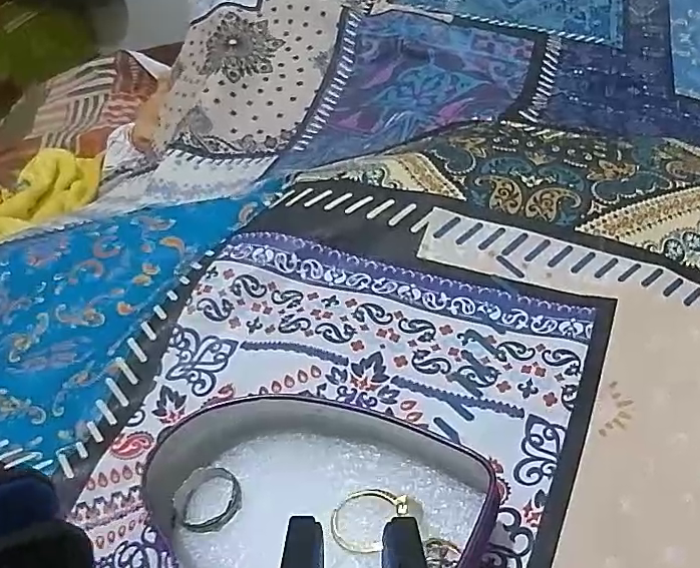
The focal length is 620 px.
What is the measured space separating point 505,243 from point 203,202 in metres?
0.173

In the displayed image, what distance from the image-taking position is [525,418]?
8.07 inches

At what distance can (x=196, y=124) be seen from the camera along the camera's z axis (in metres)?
0.559

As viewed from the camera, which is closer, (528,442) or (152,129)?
(528,442)

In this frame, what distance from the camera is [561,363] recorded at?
0.216 m

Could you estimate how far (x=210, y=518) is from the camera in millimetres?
166

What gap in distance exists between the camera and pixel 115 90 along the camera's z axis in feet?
3.386

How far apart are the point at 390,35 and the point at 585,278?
42.0 centimetres

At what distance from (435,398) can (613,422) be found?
0.211 ft

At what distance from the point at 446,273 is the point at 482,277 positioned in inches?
0.60

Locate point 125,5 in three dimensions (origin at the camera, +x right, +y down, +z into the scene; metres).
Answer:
(-0.651, -0.856, 1.641)

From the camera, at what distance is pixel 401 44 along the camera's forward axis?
574 mm

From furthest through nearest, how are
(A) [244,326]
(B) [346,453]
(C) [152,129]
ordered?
(C) [152,129], (A) [244,326], (B) [346,453]

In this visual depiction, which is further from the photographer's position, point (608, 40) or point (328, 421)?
point (608, 40)

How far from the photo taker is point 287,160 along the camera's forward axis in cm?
50.5

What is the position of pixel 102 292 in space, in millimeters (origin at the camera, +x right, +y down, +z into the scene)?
(-128, 1, 306)

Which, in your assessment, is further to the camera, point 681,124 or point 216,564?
point 681,124

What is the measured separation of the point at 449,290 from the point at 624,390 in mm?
81

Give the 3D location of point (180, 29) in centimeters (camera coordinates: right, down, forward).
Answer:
(-48.4, -76.0, 166.6)

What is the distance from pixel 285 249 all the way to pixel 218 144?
32.4 cm

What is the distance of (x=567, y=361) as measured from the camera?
0.216 m

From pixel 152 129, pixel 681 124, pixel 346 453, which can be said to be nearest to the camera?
pixel 346 453

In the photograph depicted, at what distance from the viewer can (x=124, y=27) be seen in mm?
1699
